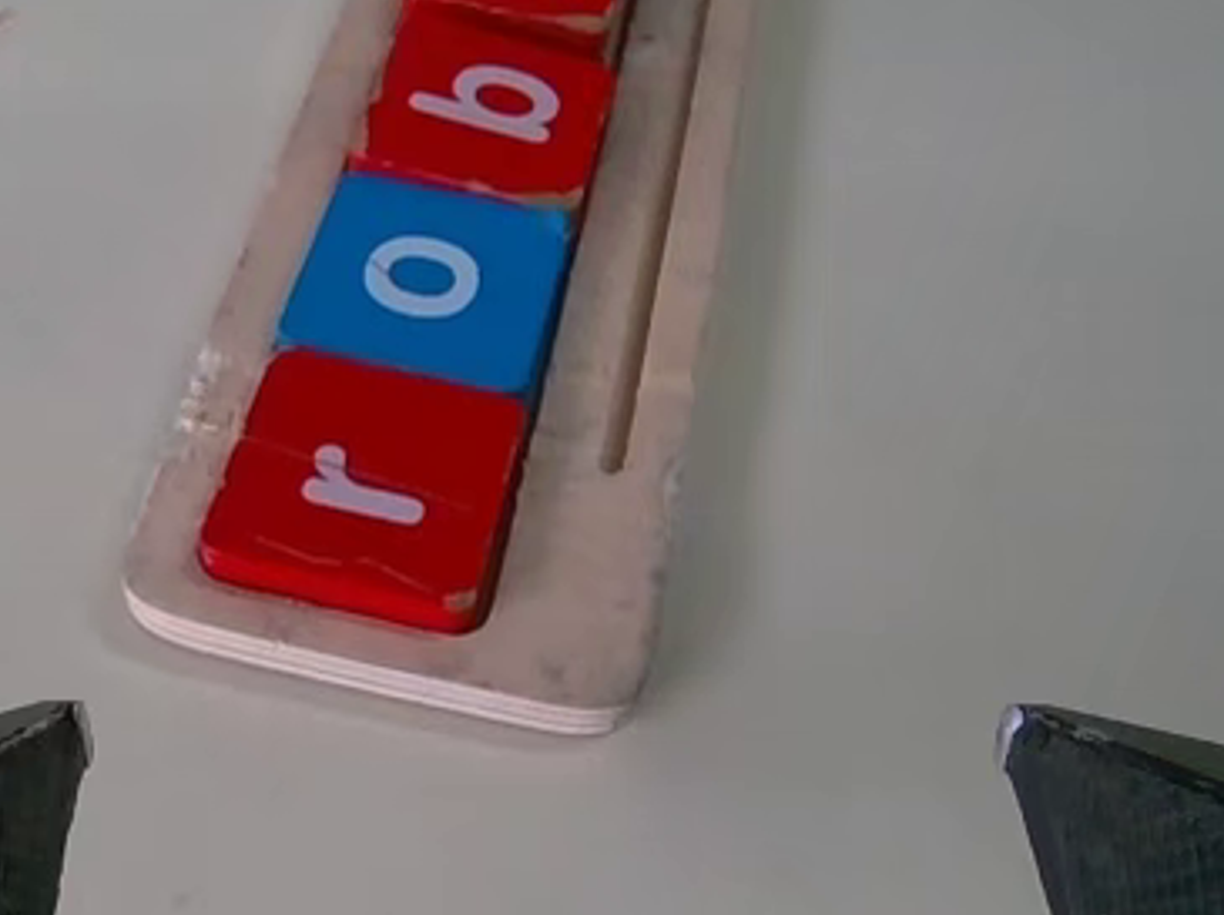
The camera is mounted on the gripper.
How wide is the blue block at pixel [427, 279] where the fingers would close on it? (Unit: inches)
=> 1.2 inches
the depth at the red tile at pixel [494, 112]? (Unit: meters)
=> 0.174 meters
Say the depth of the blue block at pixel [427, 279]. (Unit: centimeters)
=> 15.9 centimeters
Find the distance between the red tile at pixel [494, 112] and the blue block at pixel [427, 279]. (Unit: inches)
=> 1.2 inches
